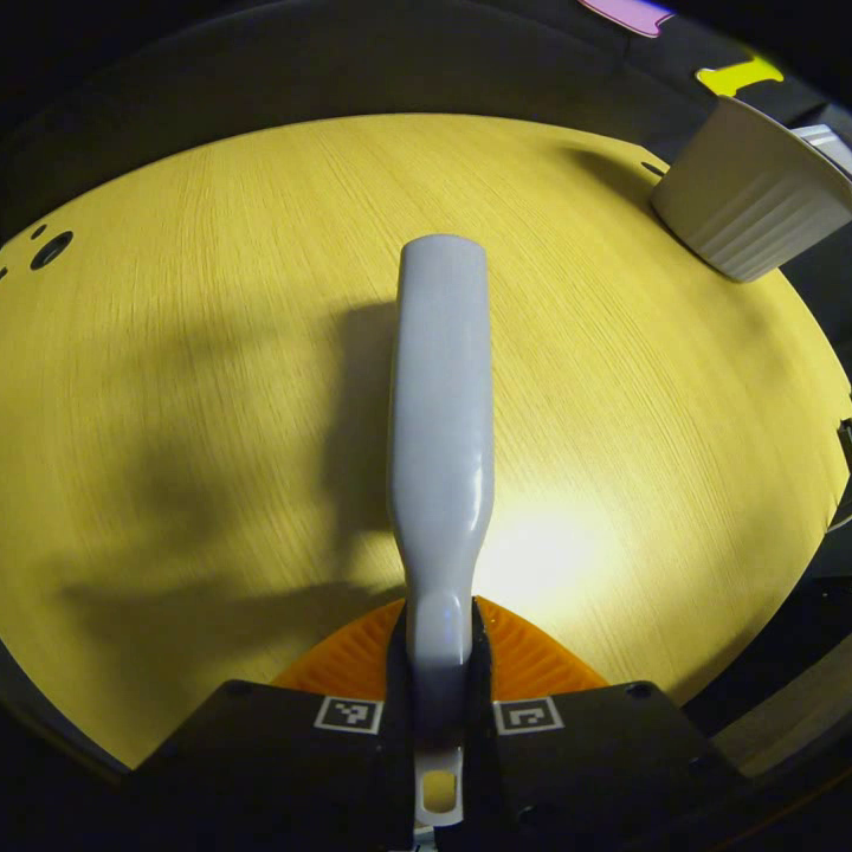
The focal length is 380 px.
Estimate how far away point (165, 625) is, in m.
0.130
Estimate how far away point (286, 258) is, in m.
0.196
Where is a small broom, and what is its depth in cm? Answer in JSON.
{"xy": [440, 426], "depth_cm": 10.2}
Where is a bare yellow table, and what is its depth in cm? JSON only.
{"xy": [159, 415], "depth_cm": 15.8}
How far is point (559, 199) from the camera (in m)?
0.263
